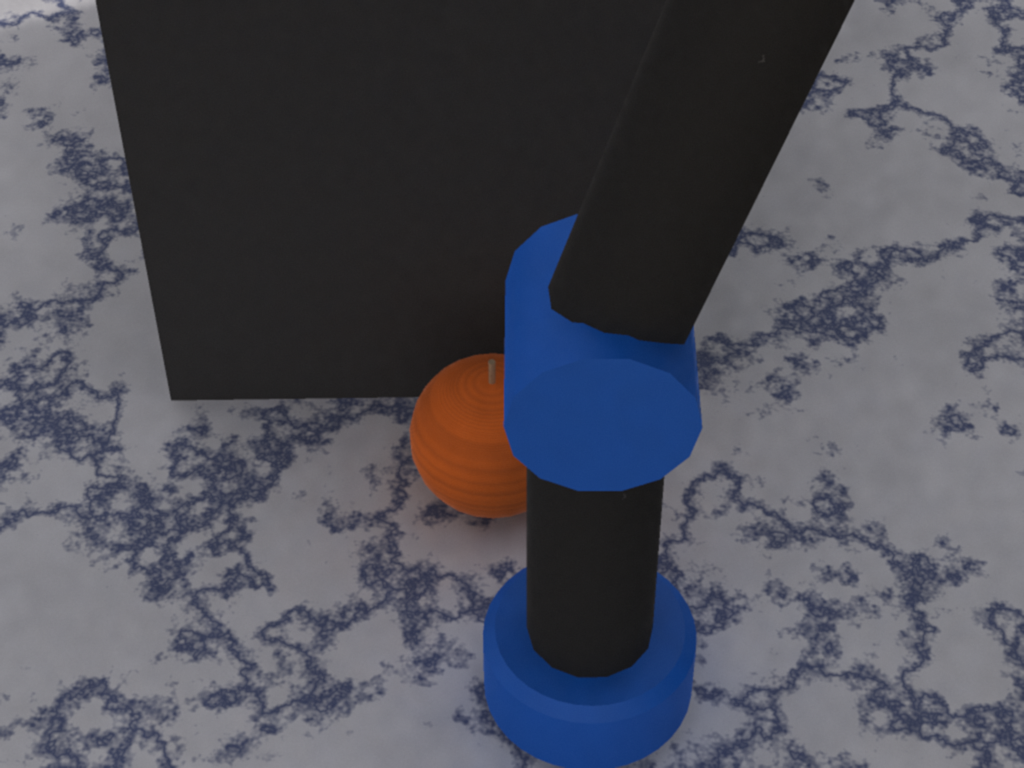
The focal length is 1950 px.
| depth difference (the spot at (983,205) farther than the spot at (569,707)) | 8.7 in |
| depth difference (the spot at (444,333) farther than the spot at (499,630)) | 3.9 in |
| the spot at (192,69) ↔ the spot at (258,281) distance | 3.8 in |
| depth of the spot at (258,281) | 28.5 in |
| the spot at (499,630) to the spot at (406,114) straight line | 7.0 in |
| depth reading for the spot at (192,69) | 25.7 in |
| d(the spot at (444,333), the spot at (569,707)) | 6.9 in |
